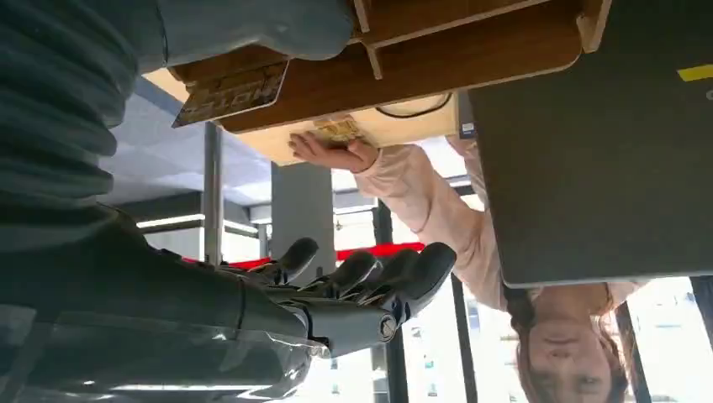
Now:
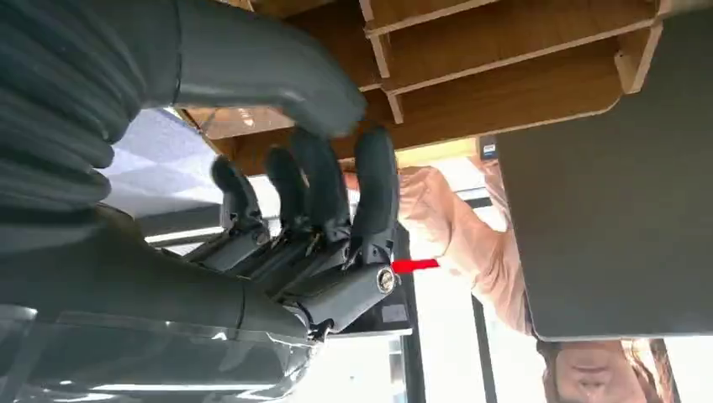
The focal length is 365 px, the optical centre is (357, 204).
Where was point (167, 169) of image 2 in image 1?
[145, 154]
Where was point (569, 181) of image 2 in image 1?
[538, 145]
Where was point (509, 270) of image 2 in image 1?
[485, 248]
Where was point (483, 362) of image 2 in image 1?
[461, 345]
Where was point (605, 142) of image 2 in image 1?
[572, 109]
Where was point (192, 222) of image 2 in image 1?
[172, 210]
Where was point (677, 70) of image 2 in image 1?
[638, 44]
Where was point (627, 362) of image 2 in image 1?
[594, 334]
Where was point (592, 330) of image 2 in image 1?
[554, 276]
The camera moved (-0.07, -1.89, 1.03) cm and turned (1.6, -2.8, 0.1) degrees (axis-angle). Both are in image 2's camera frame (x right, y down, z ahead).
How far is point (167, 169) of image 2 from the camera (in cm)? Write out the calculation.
Match in image 1: (145, 154)
Lens distortion: small
Corrected for the turn = (145, 154) rotated by (-1.6, 2.8, -0.1) degrees = (169, 166)
Disparity in y = 166 - 169 = -3 px, too small to triangulate
Depth by eye ~ 222.9 cm
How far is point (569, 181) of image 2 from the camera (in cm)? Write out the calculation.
Match in image 1: (538, 145)
Lens distortion: small
Corrected for the turn = (538, 145) rotated by (-1.6, 2.8, -0.1) degrees = (560, 154)
Disparity in y = 154 - 181 = -27 px
Pixels from centre = 154 - 204 = -50 px
Depth = (focal length * move down - pixels from centre * move ahead) / disparity = (365 * (-1.89) - (-50) * 1.03) / (-27) = (-689.85 - (-51.5)) / (-27) = -638.35 / (-27) = 23.6 cm
